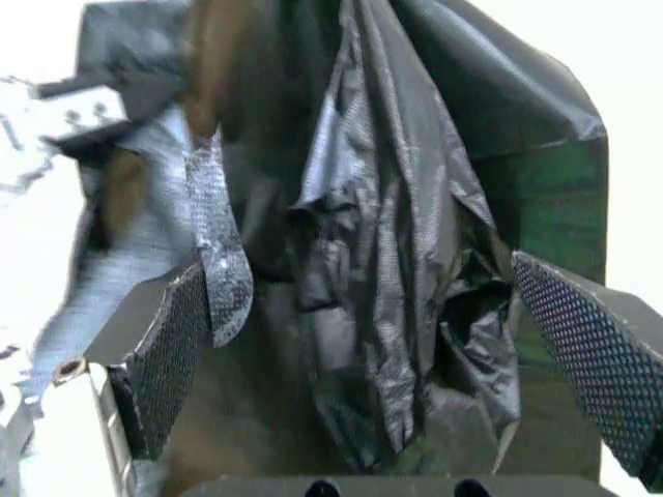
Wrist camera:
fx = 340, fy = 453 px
Distance from camera to pixel [563, 425]: does it exceed 50 centimetres?
Nope.
camera to pixel [624, 109] distance pls
[centimeters]
~21.3 centimetres.
Can you tell me which is farther away, pixel [643, 174] or pixel [599, 140]?
Pixel [643, 174].
If I'm looking through this camera, how far away is pixel [640, 145]? [centimeters]
~21.6 centimetres.
How distant is pixel [640, 145] from pixel [101, 52]? [centimeters]
~31.3 centimetres.
i need the depth for pixel [101, 52]
[centimeters]
~15.2 centimetres.
Q: distance between pixel [599, 140] and pixel [135, 82]? [centimeters]
~22.5 centimetres.
